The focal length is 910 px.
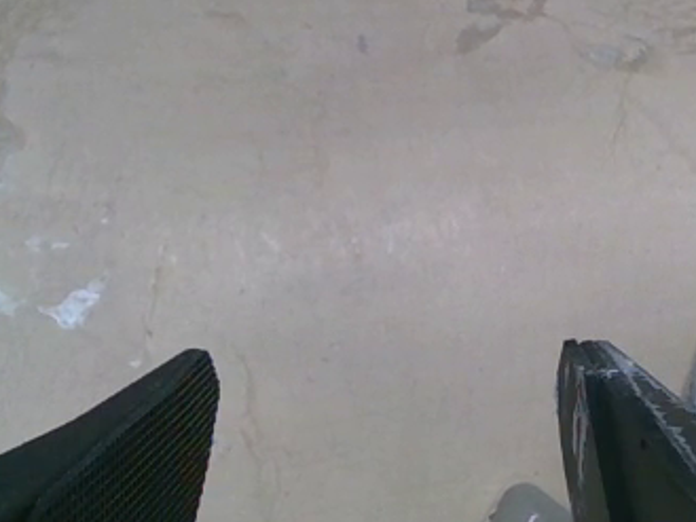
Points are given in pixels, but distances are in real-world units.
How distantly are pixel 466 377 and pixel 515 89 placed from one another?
162 mm

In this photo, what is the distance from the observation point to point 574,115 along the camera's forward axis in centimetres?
48.2

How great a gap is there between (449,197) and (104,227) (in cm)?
16.1

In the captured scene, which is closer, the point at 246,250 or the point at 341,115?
the point at 246,250

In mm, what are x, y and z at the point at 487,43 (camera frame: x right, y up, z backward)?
(77, 119, -487)

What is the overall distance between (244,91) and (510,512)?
229 mm

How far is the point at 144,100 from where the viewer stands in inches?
16.92

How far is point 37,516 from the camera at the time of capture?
0.085 meters

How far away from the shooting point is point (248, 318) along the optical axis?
0.404 metres

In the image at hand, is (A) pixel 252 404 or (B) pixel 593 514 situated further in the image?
(A) pixel 252 404

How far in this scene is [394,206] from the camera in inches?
17.27

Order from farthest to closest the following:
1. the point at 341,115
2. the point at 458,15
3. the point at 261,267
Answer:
the point at 458,15
the point at 341,115
the point at 261,267

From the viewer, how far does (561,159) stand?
470 mm

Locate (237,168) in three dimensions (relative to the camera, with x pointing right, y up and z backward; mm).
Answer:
(-50, 44, -428)

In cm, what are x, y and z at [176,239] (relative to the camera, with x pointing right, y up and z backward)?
(-7.4, 1.0, -40.9)

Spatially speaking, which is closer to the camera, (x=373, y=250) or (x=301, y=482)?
(x=301, y=482)

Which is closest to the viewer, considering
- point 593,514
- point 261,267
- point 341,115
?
point 593,514

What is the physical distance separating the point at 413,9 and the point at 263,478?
0.838ft

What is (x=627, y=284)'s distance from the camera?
452mm

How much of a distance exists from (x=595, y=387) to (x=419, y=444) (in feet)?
0.948

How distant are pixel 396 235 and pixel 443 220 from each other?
2.6 cm

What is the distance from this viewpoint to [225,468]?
38.1 cm

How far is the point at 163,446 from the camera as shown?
11.7 centimetres
